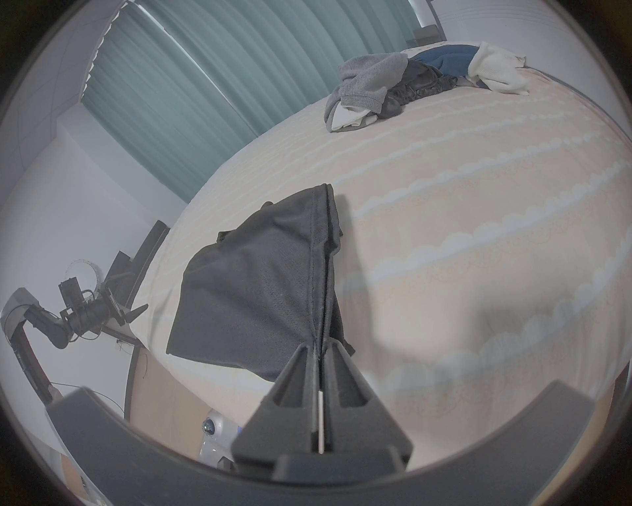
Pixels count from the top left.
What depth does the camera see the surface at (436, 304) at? It's roughly 3.6 in from the lens.
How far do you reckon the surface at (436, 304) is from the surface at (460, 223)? I get 2.7 in.
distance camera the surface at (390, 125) 9.6 in, roughly.
